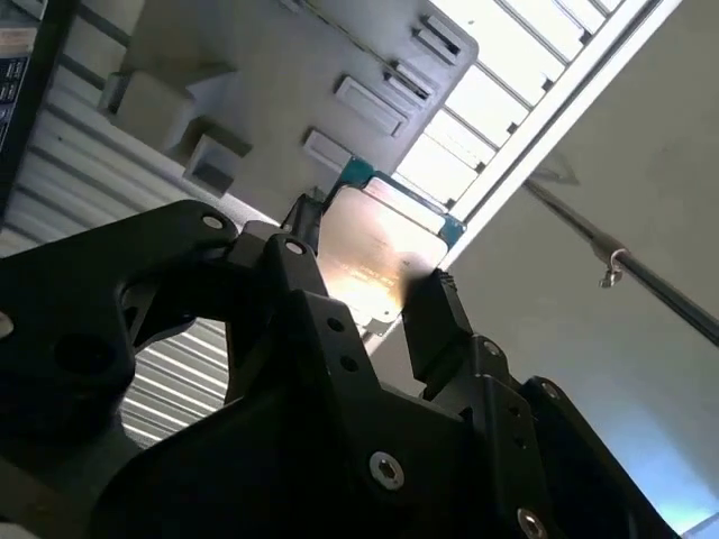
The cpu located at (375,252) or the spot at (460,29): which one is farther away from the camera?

It's the spot at (460,29).

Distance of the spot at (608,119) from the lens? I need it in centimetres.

Looks like 117.8 centimetres.

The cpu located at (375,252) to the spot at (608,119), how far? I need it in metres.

Around 1.288 metres.

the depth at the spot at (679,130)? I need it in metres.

Its depth is about 1.197 metres.

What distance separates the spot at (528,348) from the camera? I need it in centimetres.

153.9 centimetres.

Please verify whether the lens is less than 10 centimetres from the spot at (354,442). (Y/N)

Y

